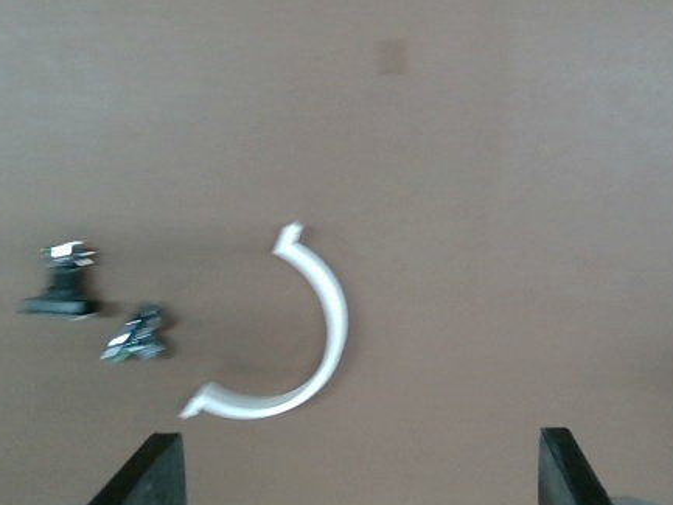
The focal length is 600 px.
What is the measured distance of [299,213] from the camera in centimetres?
53.0

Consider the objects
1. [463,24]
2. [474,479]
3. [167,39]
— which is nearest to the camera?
[463,24]

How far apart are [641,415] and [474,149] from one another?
28.4 cm

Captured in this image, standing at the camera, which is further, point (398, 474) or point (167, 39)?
point (398, 474)

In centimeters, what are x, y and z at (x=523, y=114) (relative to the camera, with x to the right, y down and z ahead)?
(15.9, -11.8, 49.3)

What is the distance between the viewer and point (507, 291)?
20.48 inches

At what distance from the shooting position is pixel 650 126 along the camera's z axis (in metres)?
0.482

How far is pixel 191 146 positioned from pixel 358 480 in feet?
1.101

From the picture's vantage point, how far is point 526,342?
526 mm

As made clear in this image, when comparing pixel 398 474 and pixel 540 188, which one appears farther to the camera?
pixel 398 474

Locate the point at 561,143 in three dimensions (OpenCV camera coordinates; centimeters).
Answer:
(19.3, -9.3, 49.3)

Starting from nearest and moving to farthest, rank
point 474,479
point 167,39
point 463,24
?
point 463,24 → point 167,39 → point 474,479

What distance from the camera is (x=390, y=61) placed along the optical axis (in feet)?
1.635

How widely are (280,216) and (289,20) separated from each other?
0.166 meters

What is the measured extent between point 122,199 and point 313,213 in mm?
168

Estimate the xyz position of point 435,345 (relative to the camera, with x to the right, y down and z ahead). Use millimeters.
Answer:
(89, 82, 536)

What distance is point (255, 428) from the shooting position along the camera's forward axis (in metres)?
0.568

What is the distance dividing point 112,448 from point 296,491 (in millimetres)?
173

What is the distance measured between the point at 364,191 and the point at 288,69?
12.2 centimetres

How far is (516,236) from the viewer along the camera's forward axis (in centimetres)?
51.1

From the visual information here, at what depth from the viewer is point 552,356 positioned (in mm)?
526

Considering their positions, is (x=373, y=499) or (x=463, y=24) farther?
(x=373, y=499)

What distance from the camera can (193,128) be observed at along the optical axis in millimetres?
528
